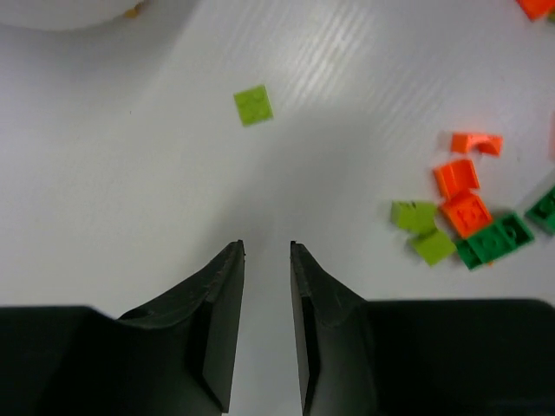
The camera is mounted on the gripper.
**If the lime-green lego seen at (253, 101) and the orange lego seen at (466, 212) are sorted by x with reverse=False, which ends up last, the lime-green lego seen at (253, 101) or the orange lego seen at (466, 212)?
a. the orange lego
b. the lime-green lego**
a

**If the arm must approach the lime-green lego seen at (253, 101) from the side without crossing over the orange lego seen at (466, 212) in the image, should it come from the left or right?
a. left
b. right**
a

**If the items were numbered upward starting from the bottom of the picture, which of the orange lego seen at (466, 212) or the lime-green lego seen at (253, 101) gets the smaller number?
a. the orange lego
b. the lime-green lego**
a

